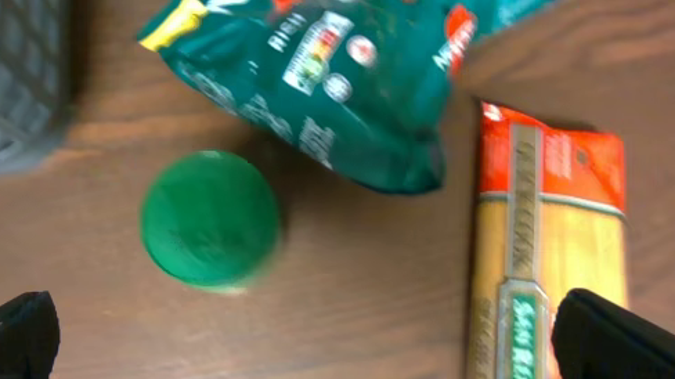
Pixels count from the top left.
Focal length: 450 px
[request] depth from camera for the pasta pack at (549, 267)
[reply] 26.7 centimeters
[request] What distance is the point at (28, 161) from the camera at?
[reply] 27.9 centimeters
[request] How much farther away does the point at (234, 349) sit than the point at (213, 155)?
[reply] 5.5 centimeters
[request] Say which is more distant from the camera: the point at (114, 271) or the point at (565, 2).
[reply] the point at (565, 2)
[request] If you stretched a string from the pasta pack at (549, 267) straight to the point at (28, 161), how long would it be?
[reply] 33.0 centimeters
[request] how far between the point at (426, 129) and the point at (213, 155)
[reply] 12.9 centimeters
